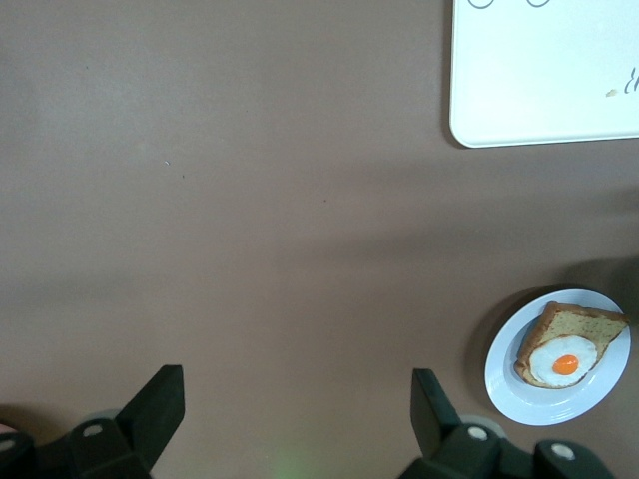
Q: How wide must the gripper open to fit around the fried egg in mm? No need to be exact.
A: approximately 94 mm
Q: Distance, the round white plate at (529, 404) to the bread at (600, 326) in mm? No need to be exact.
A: approximately 152 mm
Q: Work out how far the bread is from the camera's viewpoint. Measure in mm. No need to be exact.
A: approximately 522 mm
